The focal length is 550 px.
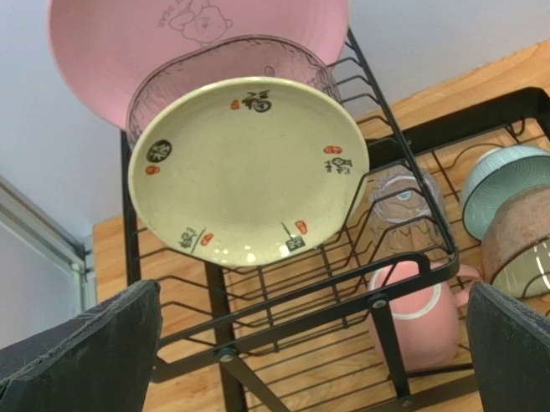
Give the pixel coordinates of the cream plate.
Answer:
(248, 174)

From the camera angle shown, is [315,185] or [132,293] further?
[315,185]

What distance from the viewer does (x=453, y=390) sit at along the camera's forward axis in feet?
1.523

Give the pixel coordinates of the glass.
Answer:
[401, 206]

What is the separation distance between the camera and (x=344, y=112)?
0.330m

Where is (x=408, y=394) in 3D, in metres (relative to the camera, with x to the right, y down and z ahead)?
(0.111, 0.157, 0.438)

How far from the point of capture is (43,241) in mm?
705

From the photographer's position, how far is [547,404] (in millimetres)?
91

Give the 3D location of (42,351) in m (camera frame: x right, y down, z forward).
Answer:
(-0.040, 0.025, 0.095)

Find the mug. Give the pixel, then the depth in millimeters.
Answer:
[420, 312], 419 millimeters

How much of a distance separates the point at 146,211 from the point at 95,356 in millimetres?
256

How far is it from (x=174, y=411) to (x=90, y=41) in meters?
0.383

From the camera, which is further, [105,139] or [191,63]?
[105,139]

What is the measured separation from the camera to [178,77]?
33.2cm

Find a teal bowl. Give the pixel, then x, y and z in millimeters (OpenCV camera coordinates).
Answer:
[508,174], at (216, -29, 489)

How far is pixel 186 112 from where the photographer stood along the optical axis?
32.3 centimetres

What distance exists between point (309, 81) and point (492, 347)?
24.4cm

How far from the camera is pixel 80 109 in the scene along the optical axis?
62.0 cm

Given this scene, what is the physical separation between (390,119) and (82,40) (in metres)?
0.212

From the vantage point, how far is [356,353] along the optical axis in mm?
544

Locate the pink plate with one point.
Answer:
(194,11)
